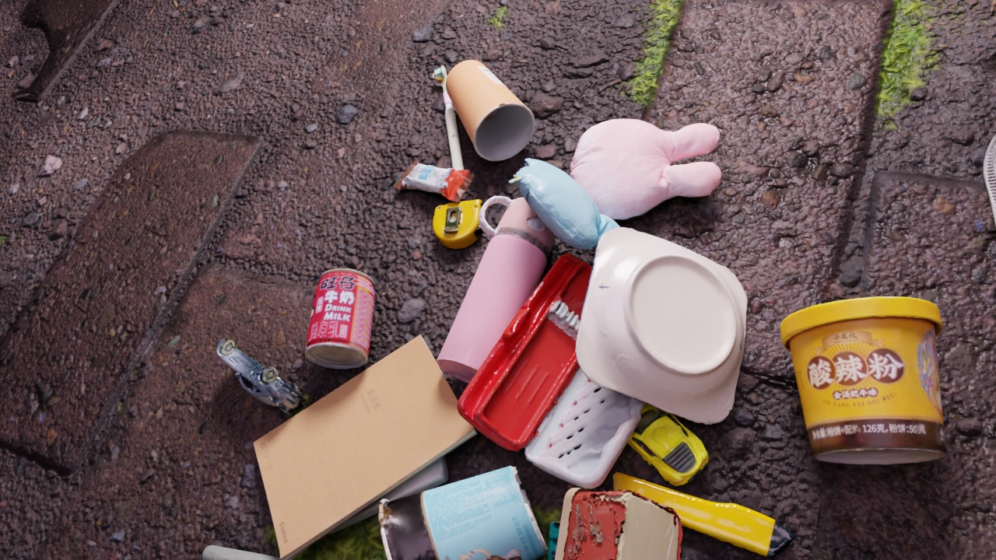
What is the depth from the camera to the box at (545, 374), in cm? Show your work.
Edge pixels: (590, 265), (478, 432)
Actual span across the view ≈ 18.7 cm
Apparent span = √((590 − 478)² + (432 − 265)²) = 201 px
Focal length ≈ 710 px
Depth = focal length × actual span ÷ apparent span = 710 × 18.7 ÷ 201 = 66.1 cm
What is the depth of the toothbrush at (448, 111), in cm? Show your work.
Edge pixels: (438, 67), (459, 170)
Actual span across the view ≈ 13.3 cm
Apparent span = √((459 − 438)² + (170 − 67)²) = 105 px
Depth = focal length × actual span ÷ apparent span = 710 × 13.3 ÷ 105 = 89.9 cm
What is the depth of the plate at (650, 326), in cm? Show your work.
Edge pixels: (584, 298), (743, 352)
Actual span across the view ≈ 15.1 cm
Apparent span = √((743 − 584)² + (352 − 298)²) = 168 px
Depth = focal length × actual span ÷ apparent span = 710 × 15.1 ÷ 168 = 63.8 cm
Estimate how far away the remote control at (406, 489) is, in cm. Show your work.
Edge pixels: (331, 533), (445, 460)
Actual span across the view ≈ 13.3 cm
Apparent span = √((445 − 331)² + (533 − 460)²) = 135 px
Depth = focal length × actual span ÷ apparent span = 710 × 13.3 ÷ 135 = 69.9 cm
